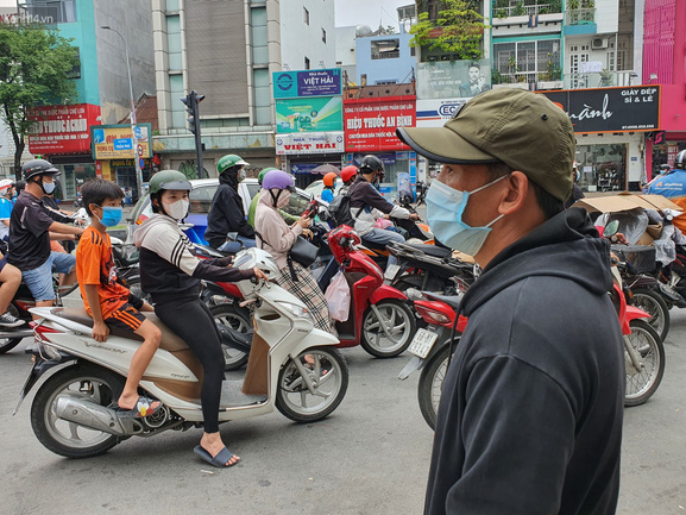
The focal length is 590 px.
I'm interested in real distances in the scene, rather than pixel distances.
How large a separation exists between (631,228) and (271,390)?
446 cm

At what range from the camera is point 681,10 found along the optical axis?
90.3 feet

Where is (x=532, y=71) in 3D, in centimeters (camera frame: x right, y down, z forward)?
(927, -910, 2895)

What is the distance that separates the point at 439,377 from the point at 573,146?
9.68ft

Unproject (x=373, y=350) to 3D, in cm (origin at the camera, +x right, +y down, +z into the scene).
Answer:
(31, 93, 589)

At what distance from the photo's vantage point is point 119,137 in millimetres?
31570

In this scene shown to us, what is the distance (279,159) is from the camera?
30.1 metres

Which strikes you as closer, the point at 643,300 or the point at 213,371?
the point at 213,371

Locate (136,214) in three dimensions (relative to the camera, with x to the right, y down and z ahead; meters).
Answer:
(-3.02, -0.62, 8.54)

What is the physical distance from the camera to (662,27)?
91.4 ft

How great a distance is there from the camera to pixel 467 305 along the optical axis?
1185 mm

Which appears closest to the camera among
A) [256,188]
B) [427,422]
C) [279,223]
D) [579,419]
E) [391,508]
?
[579,419]

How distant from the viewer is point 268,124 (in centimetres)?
3085

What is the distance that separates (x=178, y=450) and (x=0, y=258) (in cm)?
340

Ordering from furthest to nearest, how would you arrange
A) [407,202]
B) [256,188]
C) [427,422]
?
1. [407,202]
2. [256,188]
3. [427,422]

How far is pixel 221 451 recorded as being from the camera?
12.1ft

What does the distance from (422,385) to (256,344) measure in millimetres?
1176

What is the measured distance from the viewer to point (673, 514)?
122 inches

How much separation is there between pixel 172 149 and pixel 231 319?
2744 centimetres

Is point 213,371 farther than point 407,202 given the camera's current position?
No

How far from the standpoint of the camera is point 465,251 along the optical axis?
4.65 ft

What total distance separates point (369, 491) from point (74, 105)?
33956 mm

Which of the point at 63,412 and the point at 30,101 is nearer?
the point at 63,412
